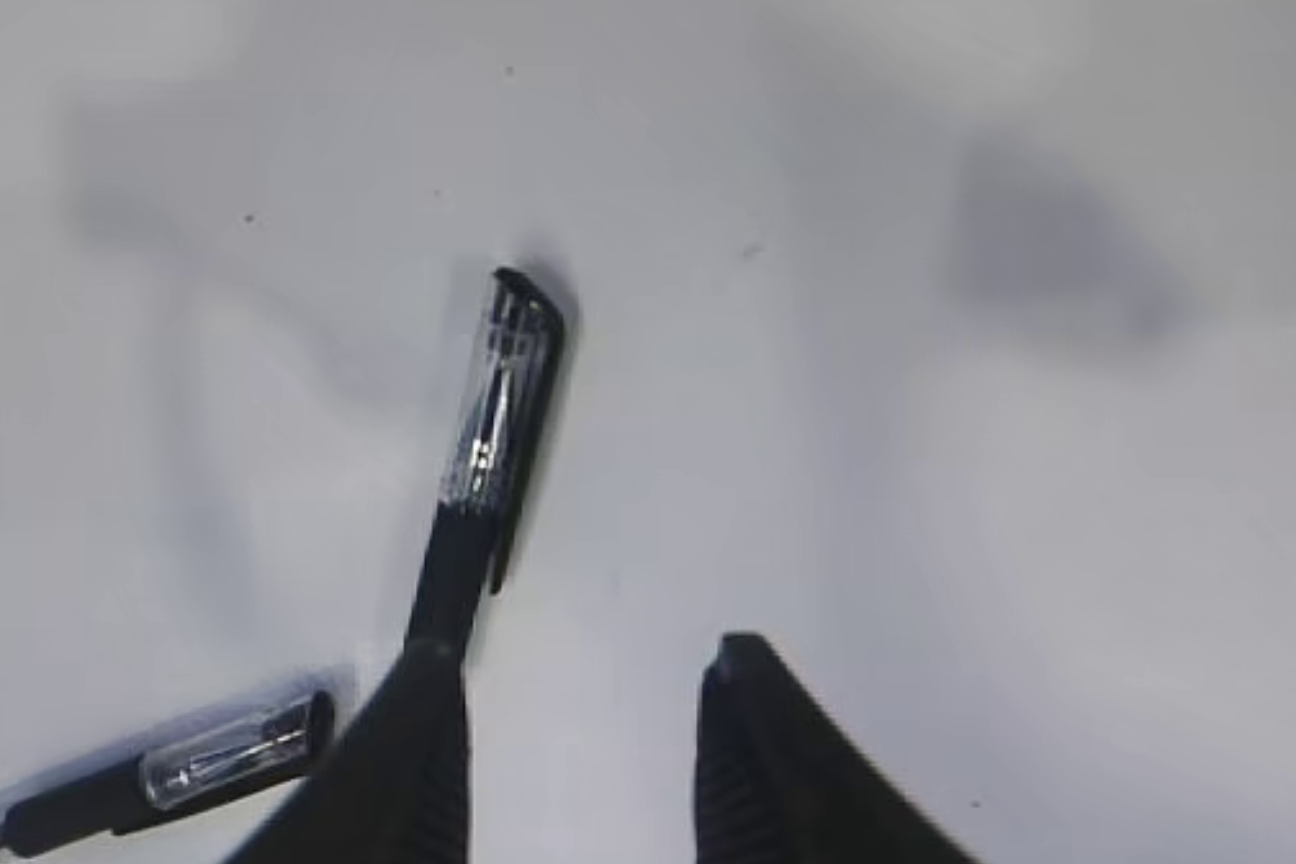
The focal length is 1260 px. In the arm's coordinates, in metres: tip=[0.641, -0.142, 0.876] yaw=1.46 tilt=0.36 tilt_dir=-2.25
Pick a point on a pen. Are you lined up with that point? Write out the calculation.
Pen: pixel (518, 340)
Where the gripper would land: (712, 463)
Error right in the picture ≈ -0.029 m
Error up in the picture ≈ 0.019 m
Picture right, in the arm's axes = (cos(yaw), sin(yaw)) = (cos(1.46), sin(1.46)) = (0.111, 0.994)
Picture up, in the arm's axes = (-sin(yaw), cos(yaw)) = (-0.994, 0.111)
Move = error right × picture right + error up × picture up = -0.029 × (0.111, 0.994) + 0.019 × (-0.994, 0.111) = (-0.022, -0.027) m
New position = tip + move = (0.641, -0.142) + (-0.022, -0.027) = (0.619, -0.169) m
Distance to move = √((-0.022)² + (-0.027)²) = 0.035 m
Lined up (within 0.02 m)? 0.035 ≥ 0.02, so no
